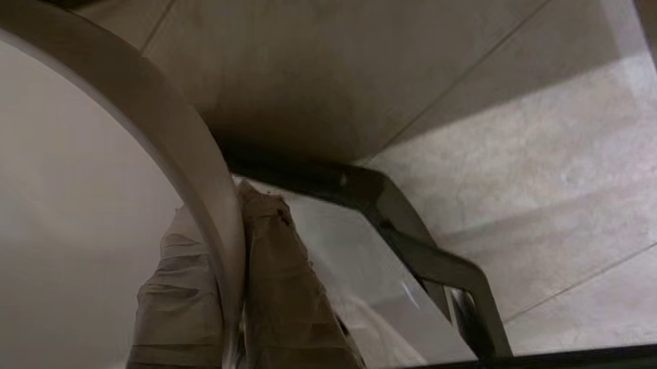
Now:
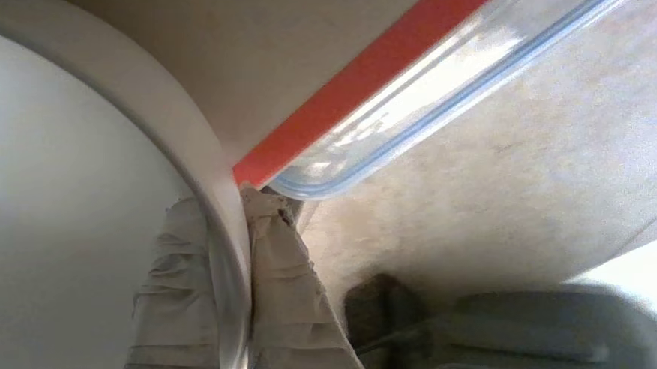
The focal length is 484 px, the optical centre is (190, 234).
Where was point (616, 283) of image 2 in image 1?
[389, 169]
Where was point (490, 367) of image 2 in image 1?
[243, 169]
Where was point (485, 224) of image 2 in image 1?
[295, 91]
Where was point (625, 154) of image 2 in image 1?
[417, 36]
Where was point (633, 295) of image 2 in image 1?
[399, 184]
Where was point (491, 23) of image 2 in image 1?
out of view
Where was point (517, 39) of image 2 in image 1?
out of view
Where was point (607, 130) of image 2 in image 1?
[407, 8]
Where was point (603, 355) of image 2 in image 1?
[343, 181]
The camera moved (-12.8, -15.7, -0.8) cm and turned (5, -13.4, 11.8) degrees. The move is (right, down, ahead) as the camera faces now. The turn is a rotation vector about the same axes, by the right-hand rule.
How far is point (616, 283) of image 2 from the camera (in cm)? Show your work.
In image 1: (389, 169)
Lens distortion: small
With the camera's turn undone = (389, 169) rotated by (-5, 13.4, -11.8) degrees = (518, 149)
Disparity in y = 149 − 283 = -134 px
Pixels from centre = 149 − 234 = -85 px
Depth = (focal length × move down − pixels from centre × move ahead) / disparity = (484 × (-15.7) − (-85) × (-0.8)) / (-134) = (-7598.8 − 68) / (-134) = -7666.8 / (-134) = 57.2 cm
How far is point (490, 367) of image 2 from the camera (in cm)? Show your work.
In image 1: (243, 169)
Lens distortion: small
With the camera's turn undone = (243, 169) rotated by (-5, 13.4, -11.8) degrees = (350, 187)
Disparity in y = 187 − 367 = -180 px
Pixels from centre = 187 − 234 = -47 px
Depth = (focal length × move down − pixels from centre × move ahead) / disparity = (484 × (-15.7) − (-47) × (-0.8)) / (-180) = (-7598.8 − 37.6) / (-180) = -7636.4 / (-180) = 42.4 cm
